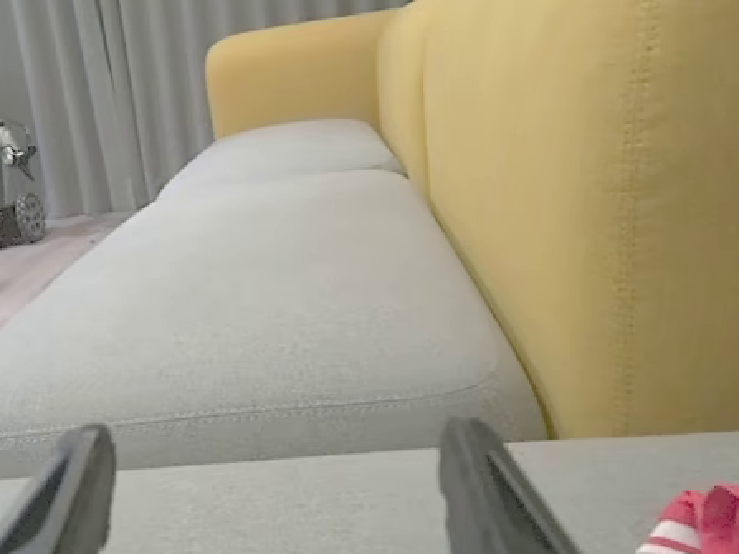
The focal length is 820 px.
- How do pixel 703,100 and the grey sofa seat at 265,303 compare, which is closer to the camera?
[1] pixel 703,100 [2] the grey sofa seat at 265,303
- 1
- Which object has the greater depth, pixel 438,62 or pixel 57,68?
[1] pixel 57,68 [2] pixel 438,62
- 1
- Measured from the camera, is pixel 607,273 farther than pixel 667,482?
[1] No [2] Yes
- 2
- Is pixel 293,215 at a shallower depth than pixel 324,40?
[1] Yes [2] No
- 1
- Give an estimate of the distance between the grey sofa seat at 265,303 and pixel 293,215.
[1] 0.624 m [2] 0.423 m
- 2
- Based on this photo, what's the distance between pixel 438,62 and pixel 57,68?
[1] 5.520 m [2] 2.779 m
- 2
